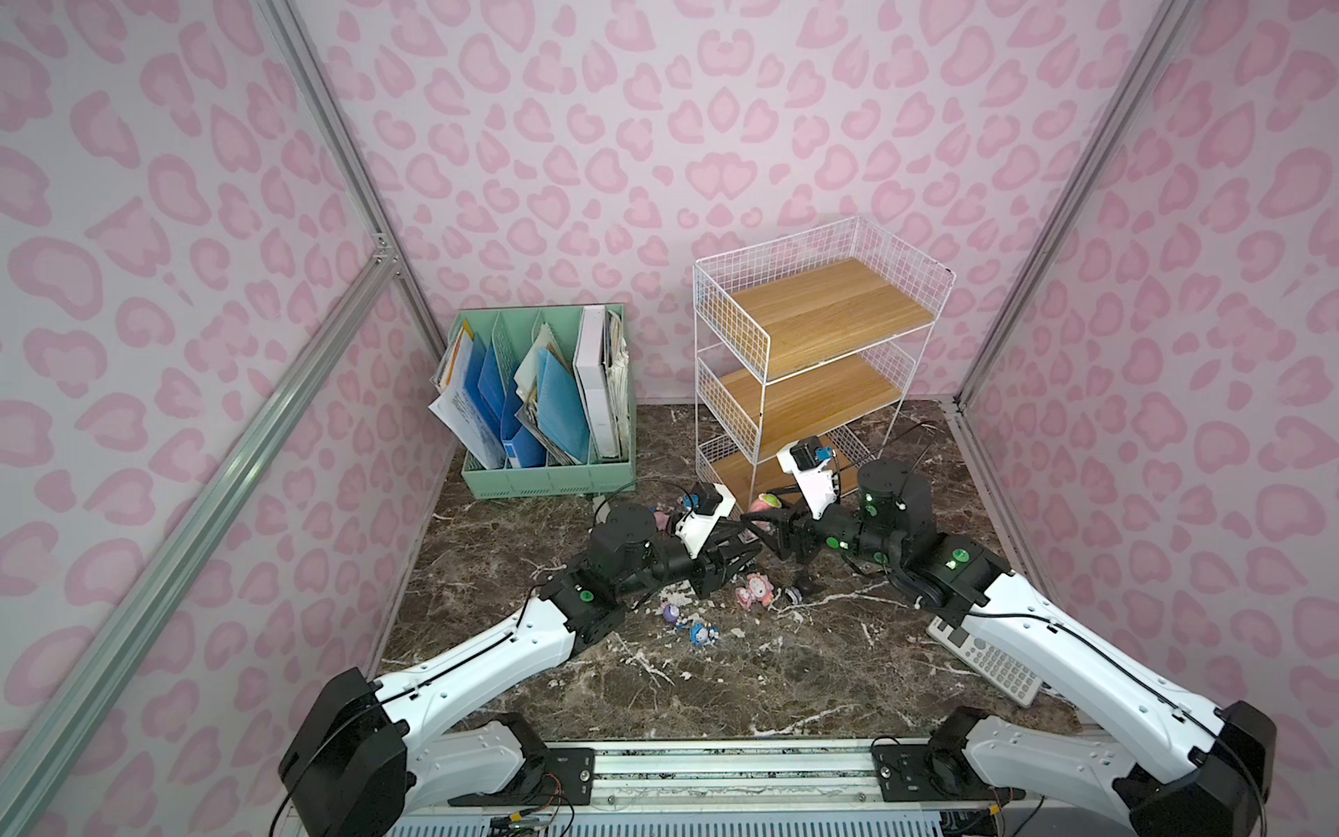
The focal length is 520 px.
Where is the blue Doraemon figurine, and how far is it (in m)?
(701, 635), 0.859 m
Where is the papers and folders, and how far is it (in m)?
(554, 410), 0.957 m
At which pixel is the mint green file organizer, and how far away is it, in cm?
(563, 478), 103.1 cm
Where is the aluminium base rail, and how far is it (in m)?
(561, 775), 0.747 m
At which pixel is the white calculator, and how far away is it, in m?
(981, 671), 0.820 m
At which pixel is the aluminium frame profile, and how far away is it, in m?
(252, 458), 0.636 m
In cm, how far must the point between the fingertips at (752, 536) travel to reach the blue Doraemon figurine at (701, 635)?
24.7
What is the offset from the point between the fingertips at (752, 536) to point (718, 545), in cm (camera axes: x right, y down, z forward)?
-5.0, 0.1, -6.5
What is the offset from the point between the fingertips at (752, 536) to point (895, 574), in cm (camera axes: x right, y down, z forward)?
13.1, 1.2, -16.5
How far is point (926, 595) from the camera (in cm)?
51.6
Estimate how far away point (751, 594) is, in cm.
89.7
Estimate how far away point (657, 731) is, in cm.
79.3
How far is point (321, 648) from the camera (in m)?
0.808
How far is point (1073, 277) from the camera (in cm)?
92.7
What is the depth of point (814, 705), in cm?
81.3
